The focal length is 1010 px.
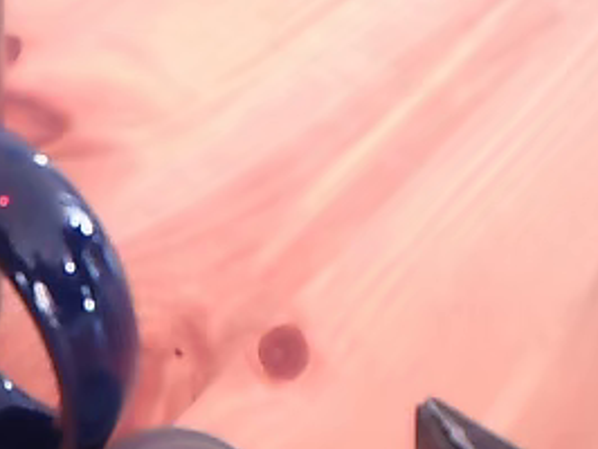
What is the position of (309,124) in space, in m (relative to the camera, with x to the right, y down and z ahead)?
(0.002, -0.026, 0.262)

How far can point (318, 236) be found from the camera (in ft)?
0.791

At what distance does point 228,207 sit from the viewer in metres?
0.240

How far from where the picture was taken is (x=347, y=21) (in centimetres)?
28.9

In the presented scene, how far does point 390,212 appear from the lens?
25.1 centimetres

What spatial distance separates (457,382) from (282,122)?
7.9 centimetres

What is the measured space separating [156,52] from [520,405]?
0.125 m

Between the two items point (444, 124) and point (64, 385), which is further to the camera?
point (444, 124)

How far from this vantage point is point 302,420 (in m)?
0.212

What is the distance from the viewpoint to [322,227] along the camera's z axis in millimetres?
243

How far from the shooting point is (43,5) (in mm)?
266

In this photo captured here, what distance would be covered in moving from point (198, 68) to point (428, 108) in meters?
0.061

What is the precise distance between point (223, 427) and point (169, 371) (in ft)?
0.053

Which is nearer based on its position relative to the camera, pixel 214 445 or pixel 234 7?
pixel 214 445

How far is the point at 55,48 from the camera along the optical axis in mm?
258

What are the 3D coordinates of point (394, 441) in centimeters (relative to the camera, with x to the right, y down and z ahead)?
(1.9, 4.5, 21.4)

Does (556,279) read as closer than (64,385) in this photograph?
No

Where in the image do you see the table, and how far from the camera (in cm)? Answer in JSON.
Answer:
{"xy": [493, 3], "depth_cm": 30.7}
